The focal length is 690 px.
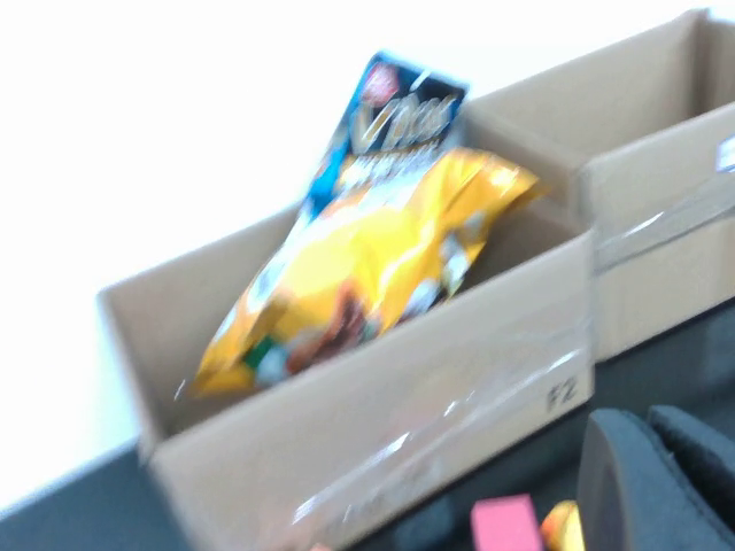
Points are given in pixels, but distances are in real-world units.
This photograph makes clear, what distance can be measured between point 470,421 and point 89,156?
0.340m

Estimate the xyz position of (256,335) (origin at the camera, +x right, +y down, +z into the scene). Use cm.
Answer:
(-6.1, 2.9, 40.1)

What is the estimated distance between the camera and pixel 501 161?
54.7 centimetres

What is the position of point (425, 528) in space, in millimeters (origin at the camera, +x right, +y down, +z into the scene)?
(44, 171, 489)

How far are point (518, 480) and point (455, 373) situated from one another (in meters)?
0.110

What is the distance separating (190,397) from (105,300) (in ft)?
0.400

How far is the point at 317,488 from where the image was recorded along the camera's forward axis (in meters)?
0.443

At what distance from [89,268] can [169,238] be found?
0.216ft

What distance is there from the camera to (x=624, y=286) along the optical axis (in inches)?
21.53

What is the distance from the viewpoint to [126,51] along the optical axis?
1.643 ft

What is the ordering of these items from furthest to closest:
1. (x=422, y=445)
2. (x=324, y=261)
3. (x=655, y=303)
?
1. (x=655, y=303)
2. (x=422, y=445)
3. (x=324, y=261)

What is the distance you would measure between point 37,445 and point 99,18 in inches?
13.82

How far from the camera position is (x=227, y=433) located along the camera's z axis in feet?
1.276

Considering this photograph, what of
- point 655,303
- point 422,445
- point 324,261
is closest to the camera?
point 324,261

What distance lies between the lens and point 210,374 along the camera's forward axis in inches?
17.86

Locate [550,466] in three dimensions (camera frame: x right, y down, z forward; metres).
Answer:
(0.138, 0.133, 0.511)

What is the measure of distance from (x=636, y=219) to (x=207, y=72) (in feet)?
1.109

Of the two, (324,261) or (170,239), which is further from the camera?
(170,239)

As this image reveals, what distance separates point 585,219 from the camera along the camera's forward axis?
0.486 metres

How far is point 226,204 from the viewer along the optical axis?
58.4 centimetres

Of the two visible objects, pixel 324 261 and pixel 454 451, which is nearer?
pixel 324 261

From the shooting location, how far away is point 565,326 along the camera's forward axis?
1.611 feet
